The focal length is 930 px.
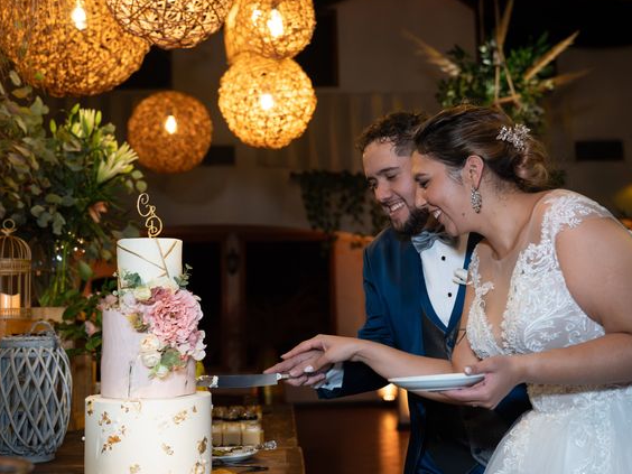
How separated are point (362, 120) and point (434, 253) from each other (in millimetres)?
8110

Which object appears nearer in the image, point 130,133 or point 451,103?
point 451,103

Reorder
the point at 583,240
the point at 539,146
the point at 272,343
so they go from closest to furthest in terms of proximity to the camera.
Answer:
the point at 583,240 < the point at 539,146 < the point at 272,343

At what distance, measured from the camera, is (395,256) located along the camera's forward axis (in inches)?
118

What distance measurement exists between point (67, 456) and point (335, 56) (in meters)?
9.11

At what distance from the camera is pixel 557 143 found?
11.3 m

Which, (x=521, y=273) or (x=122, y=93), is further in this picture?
(x=122, y=93)

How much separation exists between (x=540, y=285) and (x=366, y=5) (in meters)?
9.56

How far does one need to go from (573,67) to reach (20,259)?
30.2ft

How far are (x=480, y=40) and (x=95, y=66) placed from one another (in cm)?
743

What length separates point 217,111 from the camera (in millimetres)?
10822

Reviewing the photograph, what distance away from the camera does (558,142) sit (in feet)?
37.0

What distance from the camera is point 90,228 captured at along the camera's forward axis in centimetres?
356

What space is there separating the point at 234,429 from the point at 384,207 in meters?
0.88

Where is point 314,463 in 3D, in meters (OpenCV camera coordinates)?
(-0.01, 1.93, 7.94)

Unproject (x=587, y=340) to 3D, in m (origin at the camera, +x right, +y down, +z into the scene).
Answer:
(0.63, 0.24, 2.16)

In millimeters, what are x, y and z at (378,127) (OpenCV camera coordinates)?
(198, -350, 2972)

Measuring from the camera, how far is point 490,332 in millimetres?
2406

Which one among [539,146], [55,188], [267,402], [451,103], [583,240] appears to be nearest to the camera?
[583,240]

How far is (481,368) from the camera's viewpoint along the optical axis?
1989 mm

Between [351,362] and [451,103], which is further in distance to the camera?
[451,103]

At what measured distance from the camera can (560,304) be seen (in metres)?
2.17

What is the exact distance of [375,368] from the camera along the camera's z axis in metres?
2.66
